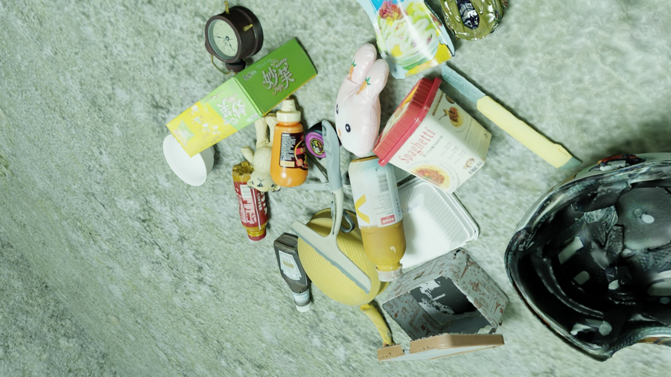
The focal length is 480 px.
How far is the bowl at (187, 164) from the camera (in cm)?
99.4
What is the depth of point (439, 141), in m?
0.59
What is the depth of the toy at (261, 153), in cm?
87.5
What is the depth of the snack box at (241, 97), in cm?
77.0
